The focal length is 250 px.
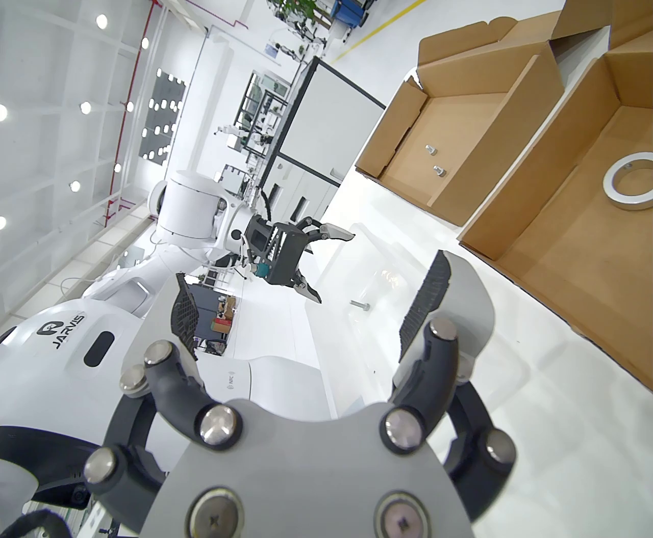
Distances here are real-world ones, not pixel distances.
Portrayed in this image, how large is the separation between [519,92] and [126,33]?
6.495 metres

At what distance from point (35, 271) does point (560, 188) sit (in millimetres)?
6549

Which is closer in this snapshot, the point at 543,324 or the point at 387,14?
the point at 543,324

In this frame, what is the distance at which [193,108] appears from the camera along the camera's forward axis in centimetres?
511.7

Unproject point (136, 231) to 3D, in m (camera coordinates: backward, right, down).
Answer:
(-5.594, -4.040, -0.688)

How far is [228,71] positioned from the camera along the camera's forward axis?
194.88 inches

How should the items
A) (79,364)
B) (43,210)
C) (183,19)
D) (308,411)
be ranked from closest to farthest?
(79,364) < (308,411) < (43,210) < (183,19)

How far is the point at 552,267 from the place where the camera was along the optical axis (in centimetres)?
22.7

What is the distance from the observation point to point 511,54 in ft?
0.941

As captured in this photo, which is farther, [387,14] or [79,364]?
[387,14]

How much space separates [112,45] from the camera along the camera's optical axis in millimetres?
3830

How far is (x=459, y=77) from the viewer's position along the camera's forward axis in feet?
1.309

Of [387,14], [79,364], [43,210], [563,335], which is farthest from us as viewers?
[43,210]

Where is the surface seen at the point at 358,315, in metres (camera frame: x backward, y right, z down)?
(-0.487, 0.090, 0.108)

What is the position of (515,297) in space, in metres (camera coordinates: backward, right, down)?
(-0.253, 0.221, 0.039)

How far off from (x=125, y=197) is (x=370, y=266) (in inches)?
272.51

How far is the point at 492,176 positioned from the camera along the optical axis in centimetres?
30.9

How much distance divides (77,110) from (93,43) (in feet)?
3.571

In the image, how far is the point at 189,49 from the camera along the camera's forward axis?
4.792 meters

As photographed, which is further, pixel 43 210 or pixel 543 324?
pixel 43 210

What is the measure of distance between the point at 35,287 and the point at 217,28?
6016 mm

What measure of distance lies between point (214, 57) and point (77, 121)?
111.20 inches

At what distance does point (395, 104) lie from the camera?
525 mm
